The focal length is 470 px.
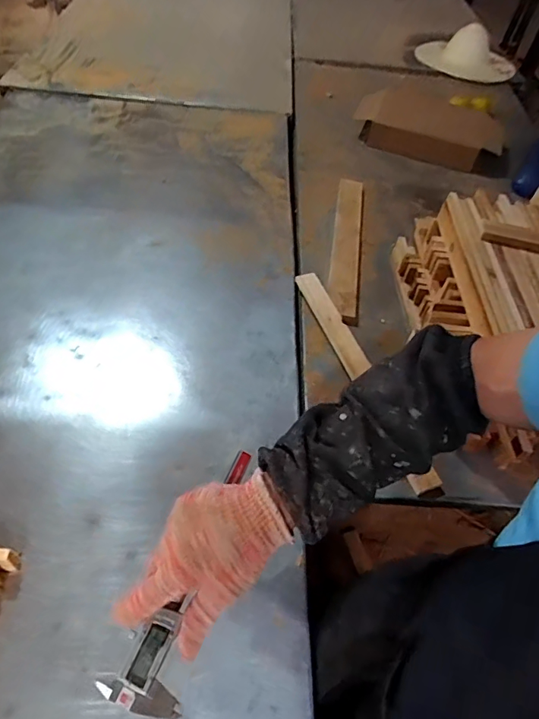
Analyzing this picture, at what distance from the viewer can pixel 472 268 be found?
887 mm

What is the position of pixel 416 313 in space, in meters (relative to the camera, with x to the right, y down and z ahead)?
(0.330, -0.103, 1.057)

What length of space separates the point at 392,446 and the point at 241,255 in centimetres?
79.8

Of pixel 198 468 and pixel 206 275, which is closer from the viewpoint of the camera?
pixel 198 468

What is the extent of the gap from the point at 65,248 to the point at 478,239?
938mm

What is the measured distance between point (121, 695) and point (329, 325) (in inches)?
30.38

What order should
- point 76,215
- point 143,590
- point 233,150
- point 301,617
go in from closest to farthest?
point 143,590
point 301,617
point 76,215
point 233,150

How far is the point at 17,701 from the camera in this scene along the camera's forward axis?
0.596 meters

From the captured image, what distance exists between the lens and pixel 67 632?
2.101ft

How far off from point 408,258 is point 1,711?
1.064 m

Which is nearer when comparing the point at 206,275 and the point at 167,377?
the point at 167,377

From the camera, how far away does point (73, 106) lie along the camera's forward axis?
1450 millimetres

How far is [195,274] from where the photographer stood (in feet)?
3.489

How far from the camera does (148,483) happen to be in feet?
2.557

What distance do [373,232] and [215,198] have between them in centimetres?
44.2

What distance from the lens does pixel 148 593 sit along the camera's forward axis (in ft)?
1.273

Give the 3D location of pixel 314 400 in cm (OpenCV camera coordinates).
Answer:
(8.9, 8.0, 93.3)

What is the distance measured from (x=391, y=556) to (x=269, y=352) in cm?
84.2

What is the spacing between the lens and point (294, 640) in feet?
2.169

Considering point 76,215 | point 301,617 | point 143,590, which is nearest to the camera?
point 143,590

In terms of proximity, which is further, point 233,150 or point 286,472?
point 233,150

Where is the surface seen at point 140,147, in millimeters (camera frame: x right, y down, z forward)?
(-392, -644, 1436)

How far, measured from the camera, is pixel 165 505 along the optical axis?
763 mm
